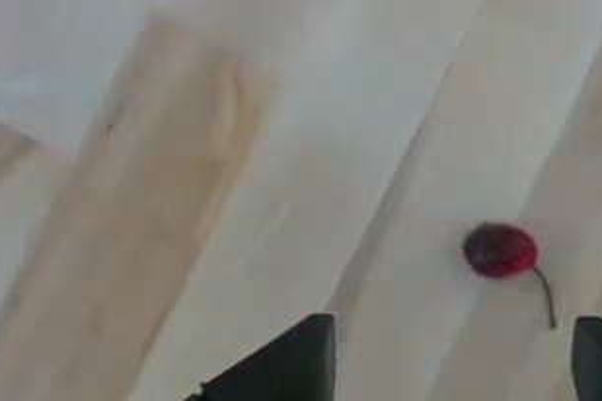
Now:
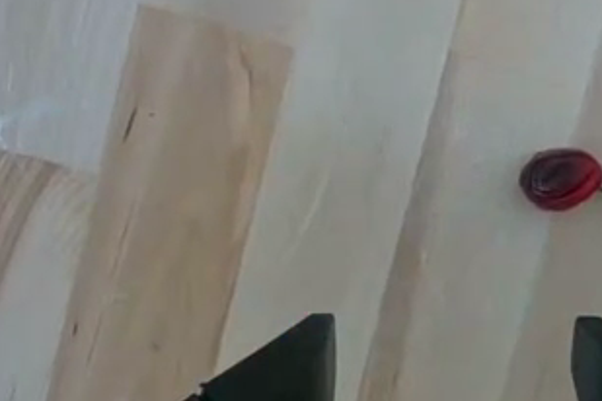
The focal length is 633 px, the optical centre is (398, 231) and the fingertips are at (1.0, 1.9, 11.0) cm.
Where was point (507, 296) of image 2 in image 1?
[430, 347]
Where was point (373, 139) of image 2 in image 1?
[338, 179]
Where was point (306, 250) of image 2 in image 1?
[257, 268]
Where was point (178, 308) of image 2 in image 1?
[123, 299]
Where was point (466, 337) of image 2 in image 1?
[385, 378]
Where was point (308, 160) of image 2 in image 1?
[276, 186]
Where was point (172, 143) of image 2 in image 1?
[152, 143]
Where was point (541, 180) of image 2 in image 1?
[482, 247]
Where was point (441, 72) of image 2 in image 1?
[413, 133]
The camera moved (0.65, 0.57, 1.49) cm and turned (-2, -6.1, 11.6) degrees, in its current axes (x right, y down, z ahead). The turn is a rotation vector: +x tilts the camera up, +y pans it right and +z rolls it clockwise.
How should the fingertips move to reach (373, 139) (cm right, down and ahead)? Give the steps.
In image 1: (338, 179)
Lens distortion: small
Corrected for the turn = (338, 179) rotated by (2, 6.1, -11.6) degrees = (394, 163)
Shift in y = 163 − 139 = 24 px
Pixels from centre = 163 − 231 = -68 px
Depth = (focal length × move down − pixels from centre × move ahead) / shift = (633 × 0.57 − (-68) × 1.49) / 24 = (360.81 − (-101.32)) / 24 = 462.13 / 24 = 19.3 cm
Right of the camera = (x − centre x) × depth / focal length = (373 − 398) × 19.3 / 633 = -0.8 cm
Down from the camera = (y − centre y) × depth / focal length = (139 − 231) × 19.3 / 633 = -2.8 cm
From the fingertips = (right, down, depth) − fingertips = (-0.8, -2.8, 19.3) − (1.0, 1.9, 11.0) = (-1.8, -4.7, 8.3) cm
Between the fingers? no
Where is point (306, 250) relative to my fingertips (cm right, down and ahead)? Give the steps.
In image 1: (257, 268)
Lens distortion: small
Corrected for the turn = (257, 268) rotated by (2, 6.1, -11.6) degrees = (334, 266)
Shift in x = 334 − 306 = 28 px
Pixels from centre = 334 − 398 = -64 px
Depth = (focal length × move right − pixels from centre × move ahead) / shift = (633 × 0.65 − (-64) × 1.49) / 28 = (411.45 − (-95.36)) / 28 = 506.81 / 28 = 18.1 cm
Right of the camera = (x − centre x) × depth / focal length = (306 − 398) × 18.1 / 633 = -2.6 cm
Down from the camera = (y − centre y) × depth / focal length = (250 − 231) × 18.1 / 633 = 0.5 cm
From the fingertips = (right, down, depth) − fingertips = (-2.6, 0.5, 18.1) − (1.0, 1.9, 11.0) = (-3.6, -1.4, 7.1) cm
Between the fingers? no
